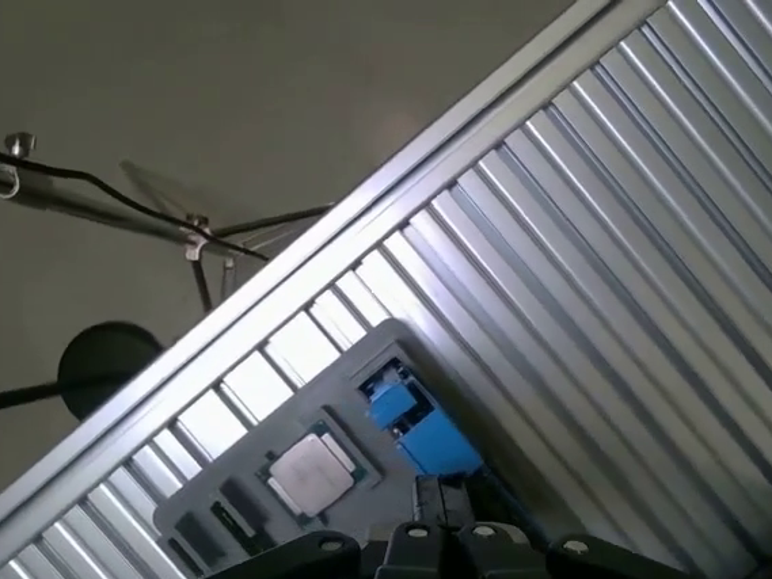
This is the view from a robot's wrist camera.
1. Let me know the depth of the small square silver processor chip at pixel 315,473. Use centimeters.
32.8 cm
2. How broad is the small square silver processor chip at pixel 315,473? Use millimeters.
49 mm
